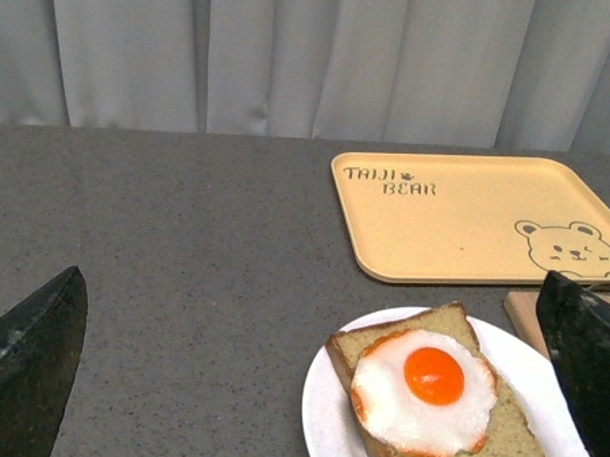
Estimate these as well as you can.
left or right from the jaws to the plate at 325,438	right
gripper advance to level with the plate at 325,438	141 millimeters
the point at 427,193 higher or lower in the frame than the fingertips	higher
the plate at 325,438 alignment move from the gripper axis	right: 35 millimeters, down: 242 millimeters
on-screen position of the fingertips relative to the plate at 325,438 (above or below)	above
